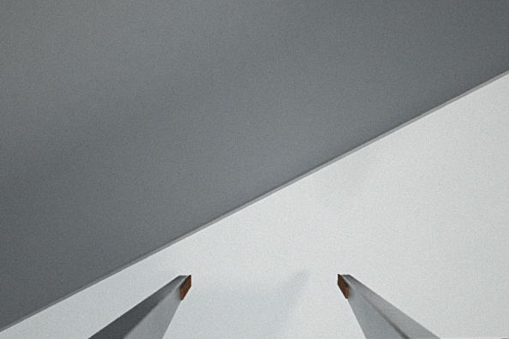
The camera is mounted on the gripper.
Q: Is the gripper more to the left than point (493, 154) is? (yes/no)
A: Yes.
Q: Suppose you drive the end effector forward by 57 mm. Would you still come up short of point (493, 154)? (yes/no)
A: No.
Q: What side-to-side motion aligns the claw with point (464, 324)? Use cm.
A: right by 14
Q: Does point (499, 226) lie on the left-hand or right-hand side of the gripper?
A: right
